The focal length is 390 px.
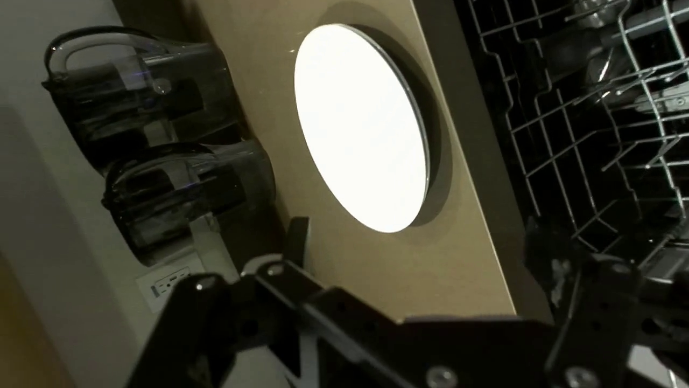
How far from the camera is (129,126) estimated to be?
64.7 centimetres

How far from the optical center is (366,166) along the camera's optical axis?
0.395m

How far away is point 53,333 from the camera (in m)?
0.700

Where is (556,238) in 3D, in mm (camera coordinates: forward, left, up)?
(138, -73, -15)

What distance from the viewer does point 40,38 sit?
2.293 ft

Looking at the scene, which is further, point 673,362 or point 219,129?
point 219,129

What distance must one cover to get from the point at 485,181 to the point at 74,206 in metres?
0.729

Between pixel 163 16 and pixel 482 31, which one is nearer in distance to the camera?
pixel 482 31

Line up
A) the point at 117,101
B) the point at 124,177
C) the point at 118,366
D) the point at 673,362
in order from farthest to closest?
the point at 118,366
the point at 117,101
the point at 124,177
the point at 673,362

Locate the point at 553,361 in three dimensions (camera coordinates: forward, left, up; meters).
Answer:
(0.073, -0.038, -0.031)

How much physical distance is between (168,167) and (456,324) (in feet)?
2.037

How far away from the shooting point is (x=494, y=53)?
1.432ft

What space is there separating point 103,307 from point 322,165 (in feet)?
1.840

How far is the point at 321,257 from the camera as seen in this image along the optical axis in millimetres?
683

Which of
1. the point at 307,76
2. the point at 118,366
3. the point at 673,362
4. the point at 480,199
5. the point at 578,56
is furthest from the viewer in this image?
the point at 118,366

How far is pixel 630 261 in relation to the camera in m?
0.453

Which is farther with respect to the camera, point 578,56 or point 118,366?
point 118,366

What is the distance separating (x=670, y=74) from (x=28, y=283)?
98.5cm

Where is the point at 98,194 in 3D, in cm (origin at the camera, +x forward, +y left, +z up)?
(73.6, 46.3, 0.1)

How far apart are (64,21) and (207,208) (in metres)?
0.434

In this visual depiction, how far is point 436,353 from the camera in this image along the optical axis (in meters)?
0.075

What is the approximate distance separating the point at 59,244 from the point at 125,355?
0.241 m

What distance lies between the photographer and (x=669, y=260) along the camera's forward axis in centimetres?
45.9
